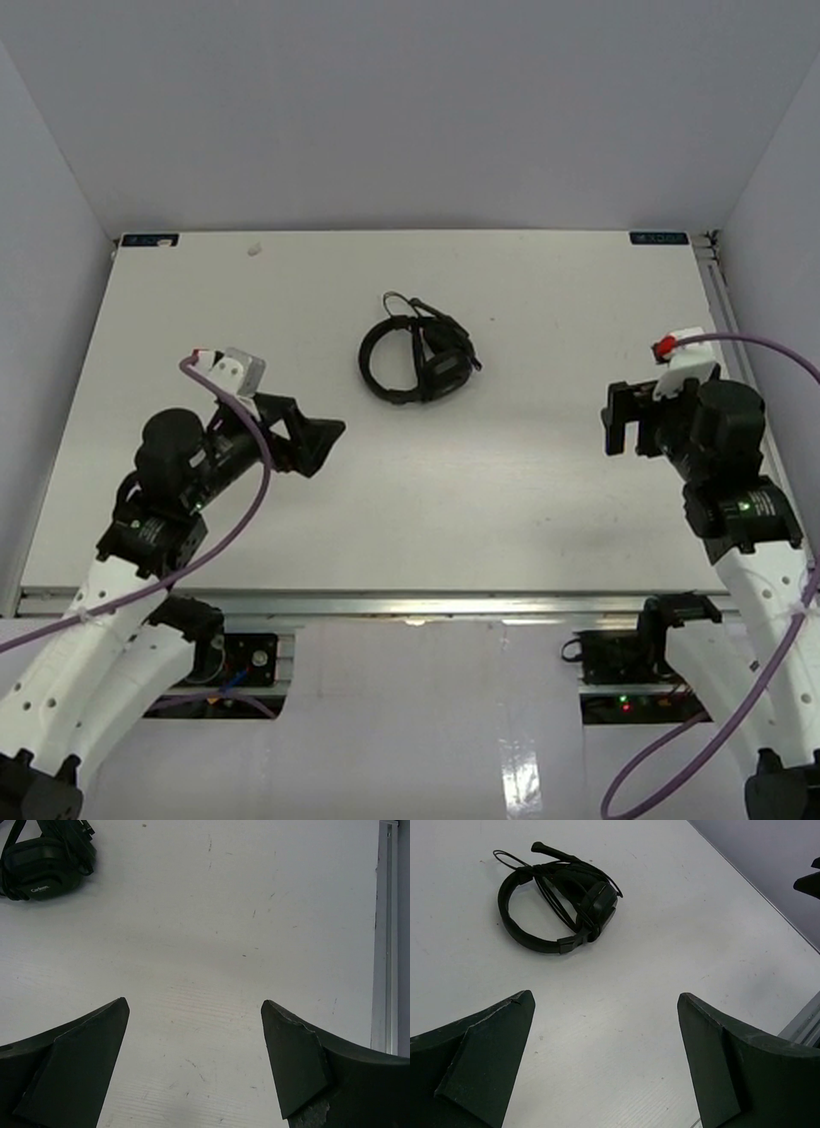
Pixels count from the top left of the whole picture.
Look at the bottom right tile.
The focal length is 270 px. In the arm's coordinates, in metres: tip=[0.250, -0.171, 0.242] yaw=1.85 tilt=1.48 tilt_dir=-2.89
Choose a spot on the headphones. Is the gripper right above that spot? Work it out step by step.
Headphones: pixel (557, 907)
Where the gripper would land: (555, 1078)
Offset right in the picture: about -0.035 m
Offset up in the picture: about 0.268 m
Picture right, in the arm's axes = (cos(yaw), sin(yaw)) = (cos(1.85), sin(1.85)) = (-0.276, 0.961)
Picture up, in the arm's axes = (-sin(yaw), cos(yaw)) = (-0.961, -0.276)
Move = offset right * picture right + offset up * picture up = -0.035 * (-0.276, 0.961) + 0.268 * (-0.961, -0.276) = (-0.248, -0.108) m
Goal = tip + move = (0.250, -0.171) + (-0.248, -0.108) = (0.002, -0.279) m
Distance to move = sqrt((-0.248)^2 + (-0.108)^2) = 0.270 m
Lined up (within 0.02 m)? 0.270 >= 0.02, so no
